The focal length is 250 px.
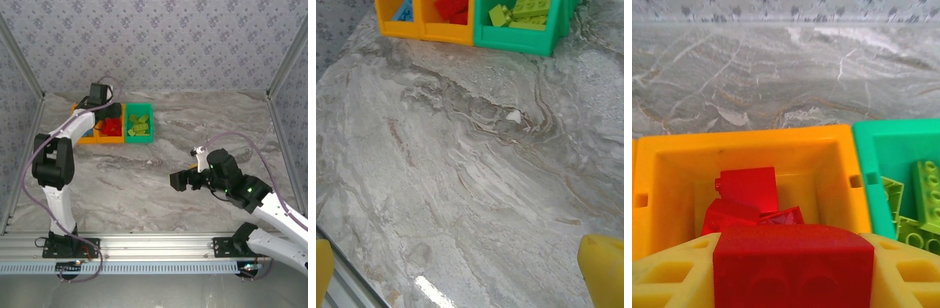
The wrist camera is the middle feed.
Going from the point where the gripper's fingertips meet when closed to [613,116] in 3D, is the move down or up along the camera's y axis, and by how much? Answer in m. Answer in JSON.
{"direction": "up", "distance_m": 0.078}

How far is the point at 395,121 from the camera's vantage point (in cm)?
43.2

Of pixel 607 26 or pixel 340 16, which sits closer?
pixel 607 26

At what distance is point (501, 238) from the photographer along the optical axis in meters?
0.288

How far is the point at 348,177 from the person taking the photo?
42.4cm

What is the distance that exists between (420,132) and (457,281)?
22.3cm

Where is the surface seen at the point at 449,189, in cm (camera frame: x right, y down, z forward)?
(-2.8, 4.8, 33.8)

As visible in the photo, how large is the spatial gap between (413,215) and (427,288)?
94mm

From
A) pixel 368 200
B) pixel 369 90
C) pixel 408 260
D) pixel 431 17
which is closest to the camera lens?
pixel 408 260

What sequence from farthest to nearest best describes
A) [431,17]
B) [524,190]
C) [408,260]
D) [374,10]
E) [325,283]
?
1. [374,10]
2. [431,17]
3. [408,260]
4. [524,190]
5. [325,283]

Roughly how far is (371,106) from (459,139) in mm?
222

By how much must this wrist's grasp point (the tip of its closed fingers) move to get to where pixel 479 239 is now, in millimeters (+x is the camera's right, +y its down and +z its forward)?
(16, 66, 204)

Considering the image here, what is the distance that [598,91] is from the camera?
31.2 cm

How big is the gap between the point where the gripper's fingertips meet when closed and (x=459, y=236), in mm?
225

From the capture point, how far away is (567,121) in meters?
0.313

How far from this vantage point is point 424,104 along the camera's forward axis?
0.421 m

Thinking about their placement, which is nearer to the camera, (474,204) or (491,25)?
(474,204)

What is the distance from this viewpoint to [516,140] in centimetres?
32.9

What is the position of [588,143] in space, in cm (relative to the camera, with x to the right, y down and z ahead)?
(13.4, -1.2, 29.3)

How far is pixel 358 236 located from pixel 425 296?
0.475ft

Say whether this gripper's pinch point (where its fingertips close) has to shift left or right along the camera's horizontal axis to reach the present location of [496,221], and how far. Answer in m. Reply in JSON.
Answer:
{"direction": "right", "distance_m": 0.036}

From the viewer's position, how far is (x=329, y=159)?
464 millimetres

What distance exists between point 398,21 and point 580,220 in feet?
1.493

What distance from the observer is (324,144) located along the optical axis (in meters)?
0.488

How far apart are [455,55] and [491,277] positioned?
1.155 ft

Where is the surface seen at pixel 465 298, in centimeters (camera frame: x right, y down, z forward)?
(-0.5, 16.1, 27.6)
